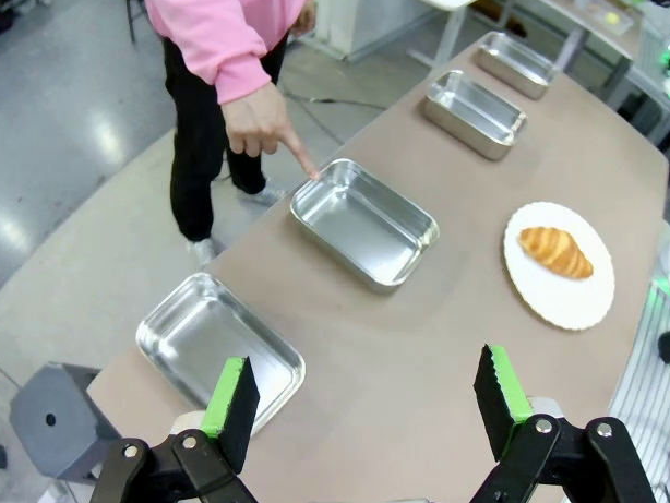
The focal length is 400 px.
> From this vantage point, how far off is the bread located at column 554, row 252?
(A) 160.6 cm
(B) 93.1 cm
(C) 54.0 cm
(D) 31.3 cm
(C) 54.0 cm
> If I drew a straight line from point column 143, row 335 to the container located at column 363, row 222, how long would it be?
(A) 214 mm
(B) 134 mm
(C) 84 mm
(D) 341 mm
(D) 341 mm
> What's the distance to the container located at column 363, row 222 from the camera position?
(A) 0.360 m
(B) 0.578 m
(B) 0.578 m
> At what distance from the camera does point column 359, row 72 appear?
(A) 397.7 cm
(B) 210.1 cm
(B) 210.1 cm
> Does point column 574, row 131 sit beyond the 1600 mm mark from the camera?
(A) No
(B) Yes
(A) No
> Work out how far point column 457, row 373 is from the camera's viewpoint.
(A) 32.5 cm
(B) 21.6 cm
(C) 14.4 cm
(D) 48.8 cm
(D) 48.8 cm
